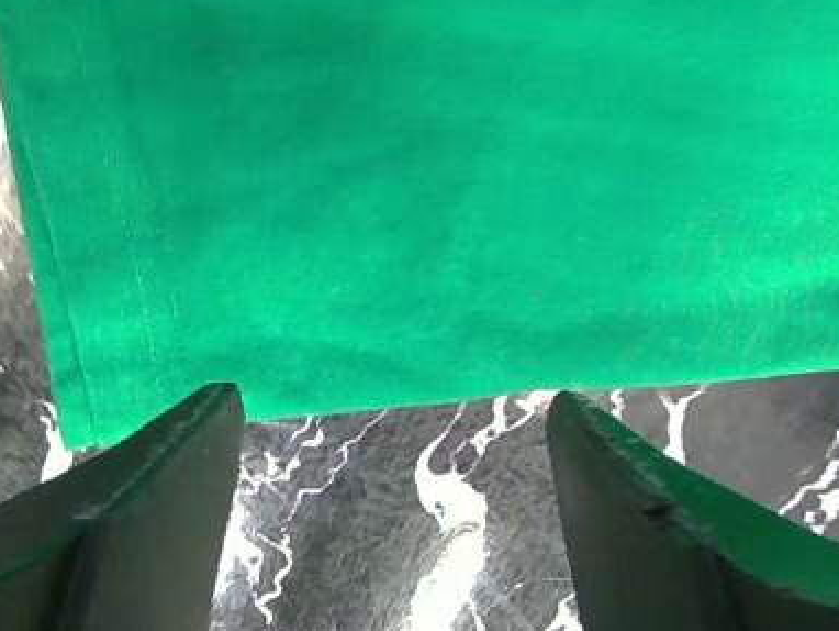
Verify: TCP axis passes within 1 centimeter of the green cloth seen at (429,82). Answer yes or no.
no
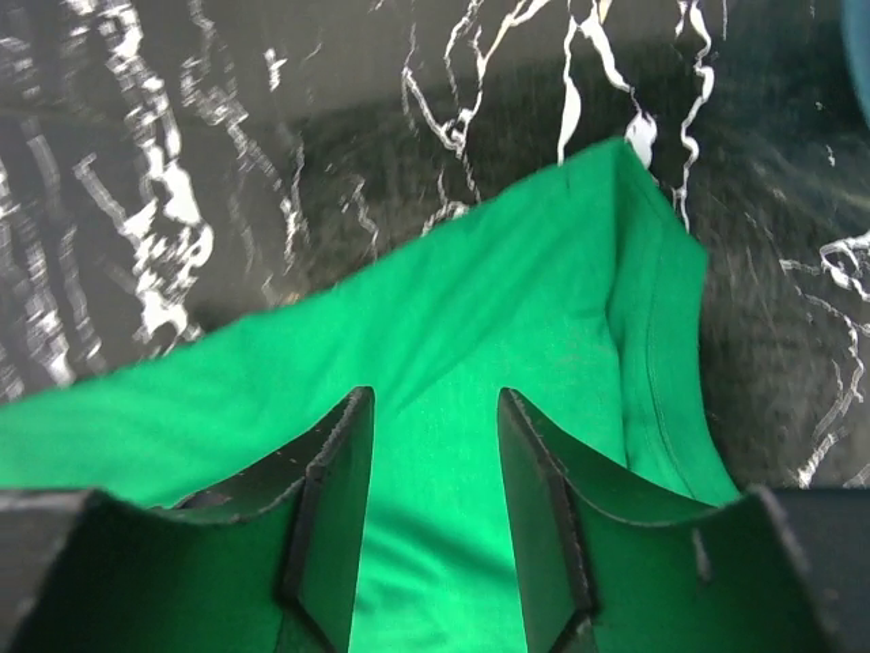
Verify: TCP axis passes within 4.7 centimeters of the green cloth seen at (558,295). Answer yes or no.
no
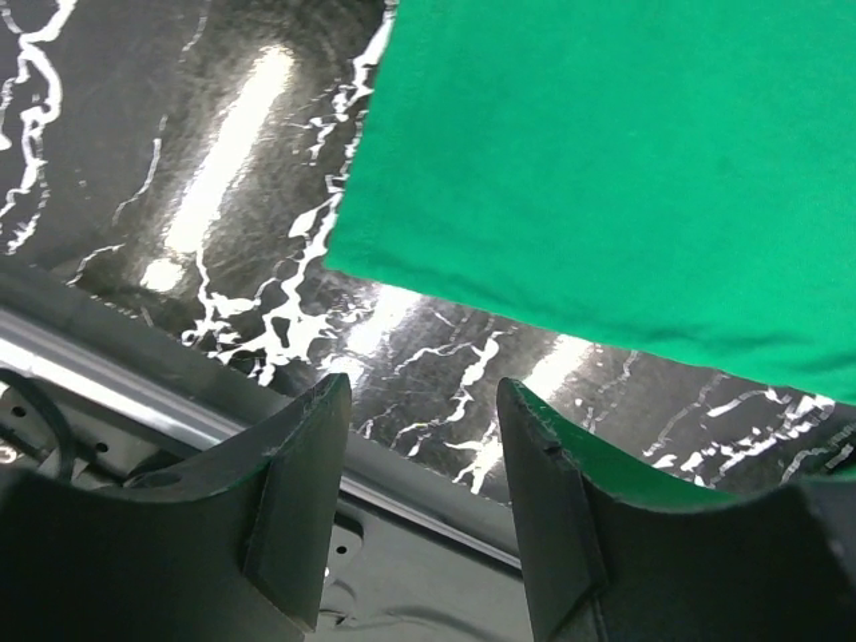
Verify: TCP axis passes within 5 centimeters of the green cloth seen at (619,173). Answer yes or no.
no
